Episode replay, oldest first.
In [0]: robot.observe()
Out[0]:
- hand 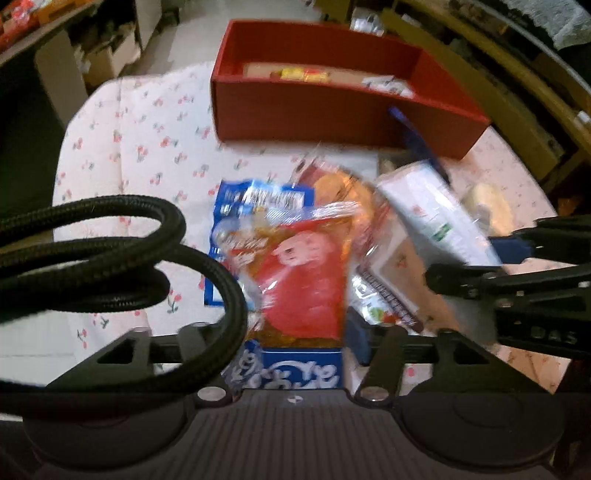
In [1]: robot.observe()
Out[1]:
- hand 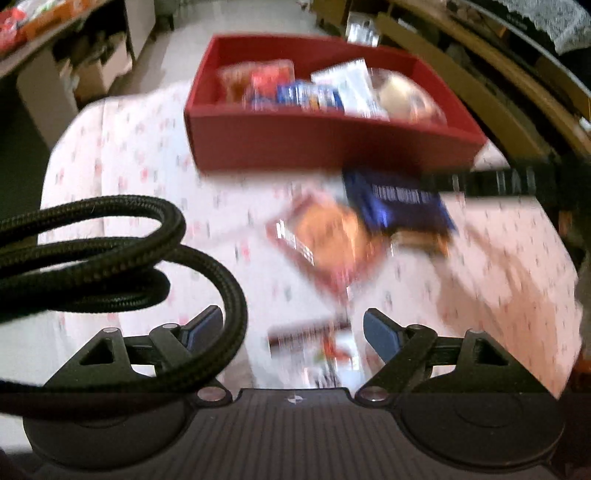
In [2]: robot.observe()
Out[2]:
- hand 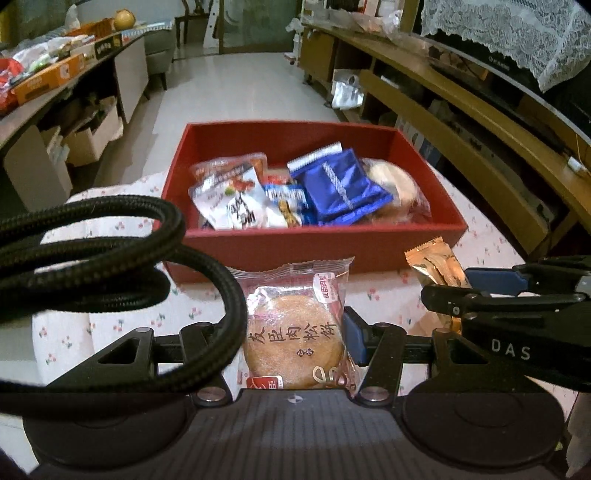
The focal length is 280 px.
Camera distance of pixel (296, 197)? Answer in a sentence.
Pixel (296, 197) is at a depth of 276 mm.
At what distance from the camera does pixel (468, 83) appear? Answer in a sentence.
The estimated depth of pixel (468, 83) from the camera is 497 mm.
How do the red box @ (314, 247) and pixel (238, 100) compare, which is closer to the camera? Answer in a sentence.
The nearer to the camera, of the red box @ (314, 247) and pixel (238, 100), is the red box @ (314, 247).
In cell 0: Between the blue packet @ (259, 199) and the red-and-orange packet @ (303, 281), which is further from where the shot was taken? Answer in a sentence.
Of the red-and-orange packet @ (303, 281) and the blue packet @ (259, 199), the one with the larger depth is the blue packet.
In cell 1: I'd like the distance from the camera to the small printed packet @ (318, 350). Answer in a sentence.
The small printed packet @ (318, 350) lies at roughly 175 mm from the camera.
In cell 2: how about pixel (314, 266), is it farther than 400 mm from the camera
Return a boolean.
False
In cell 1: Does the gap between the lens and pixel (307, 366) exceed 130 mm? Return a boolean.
True
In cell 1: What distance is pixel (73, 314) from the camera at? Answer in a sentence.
The camera sees pixel (73, 314) at a depth of 144 mm.
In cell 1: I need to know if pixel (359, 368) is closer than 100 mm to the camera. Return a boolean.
False
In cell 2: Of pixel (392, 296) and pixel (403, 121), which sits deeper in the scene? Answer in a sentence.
When pixel (392, 296) and pixel (403, 121) are compared by camera distance, the farther is pixel (403, 121).
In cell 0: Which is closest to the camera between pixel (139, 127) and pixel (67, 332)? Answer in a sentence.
Of pixel (139, 127) and pixel (67, 332), nearest the camera position is pixel (67, 332).
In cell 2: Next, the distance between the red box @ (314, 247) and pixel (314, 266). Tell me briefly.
Straight-line distance, the red box @ (314, 247) to pixel (314, 266): 58 mm.
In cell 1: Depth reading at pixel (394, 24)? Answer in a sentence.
The scene depth at pixel (394, 24) is 550 mm.
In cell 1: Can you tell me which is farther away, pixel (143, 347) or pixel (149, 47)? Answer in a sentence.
Ranking pixel (143, 347) and pixel (149, 47) by depth, the farther comes out as pixel (149, 47).
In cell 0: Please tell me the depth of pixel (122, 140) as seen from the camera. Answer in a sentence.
The z-distance from the camera to pixel (122, 140) is 224 mm.
